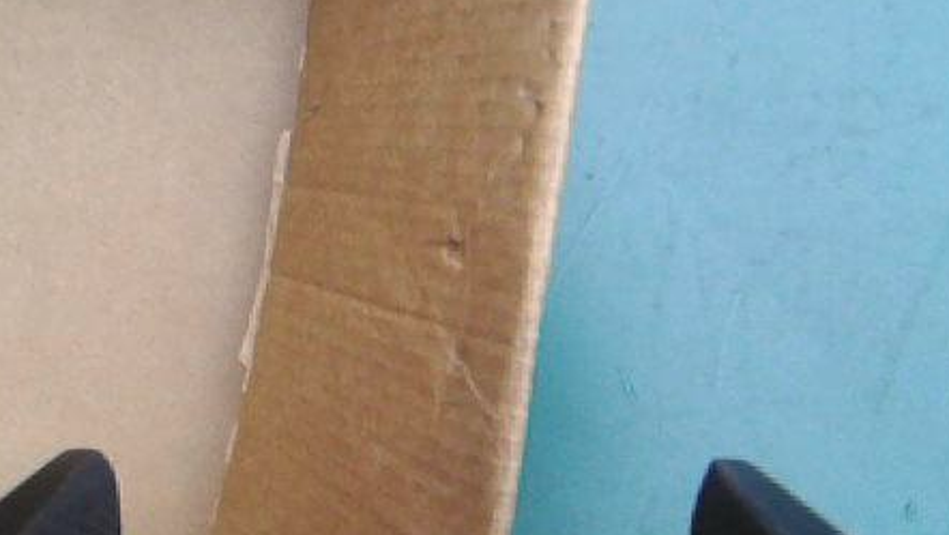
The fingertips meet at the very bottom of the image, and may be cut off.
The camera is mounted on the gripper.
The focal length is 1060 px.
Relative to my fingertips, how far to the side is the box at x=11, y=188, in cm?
left by 10.2cm
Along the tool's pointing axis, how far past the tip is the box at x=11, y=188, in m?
about 0.164m
